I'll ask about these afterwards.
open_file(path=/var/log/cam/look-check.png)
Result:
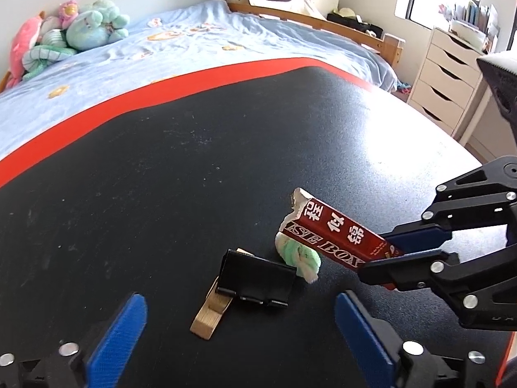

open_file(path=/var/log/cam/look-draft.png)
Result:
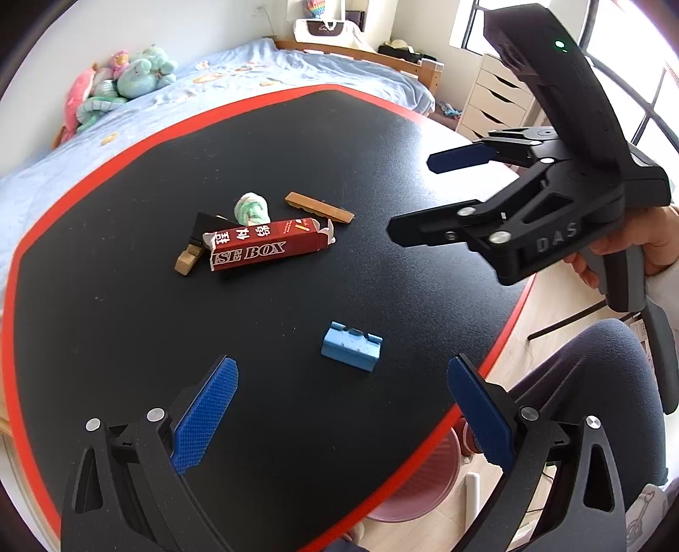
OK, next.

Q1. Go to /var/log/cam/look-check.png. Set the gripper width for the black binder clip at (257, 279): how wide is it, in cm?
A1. About 2.5 cm across.

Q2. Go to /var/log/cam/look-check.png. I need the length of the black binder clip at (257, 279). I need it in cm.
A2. My estimate is 4.2 cm.

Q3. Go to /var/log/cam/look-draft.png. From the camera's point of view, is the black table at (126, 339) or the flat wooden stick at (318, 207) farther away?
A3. The flat wooden stick is further away.

